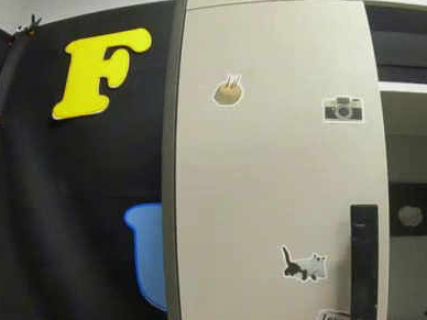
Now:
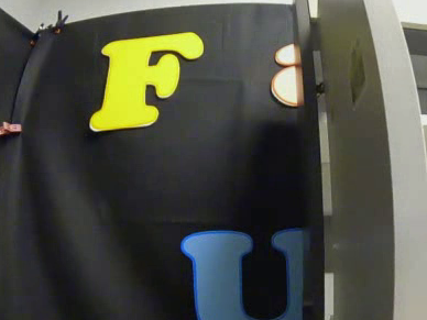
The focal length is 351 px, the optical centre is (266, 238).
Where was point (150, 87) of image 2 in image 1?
[103, 79]
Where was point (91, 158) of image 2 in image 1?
[54, 143]
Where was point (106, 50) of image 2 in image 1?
[69, 48]
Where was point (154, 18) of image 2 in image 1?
[113, 16]
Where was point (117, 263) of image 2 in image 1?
[72, 234]
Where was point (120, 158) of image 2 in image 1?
[77, 142]
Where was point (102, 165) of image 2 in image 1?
[63, 148]
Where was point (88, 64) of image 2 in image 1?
[54, 61]
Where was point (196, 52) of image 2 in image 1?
[144, 45]
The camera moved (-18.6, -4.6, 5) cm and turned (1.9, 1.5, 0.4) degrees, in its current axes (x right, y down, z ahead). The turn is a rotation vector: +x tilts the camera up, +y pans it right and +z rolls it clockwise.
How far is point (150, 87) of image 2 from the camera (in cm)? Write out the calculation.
Same point in image 1: (103, 79)
Lens distortion: too large to triangulate
Estimated depth ≈ 76.6 cm
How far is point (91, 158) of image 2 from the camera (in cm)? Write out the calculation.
Same point in image 1: (54, 143)
Lens distortion: too large to triangulate
Estimated depth ≈ 75.4 cm
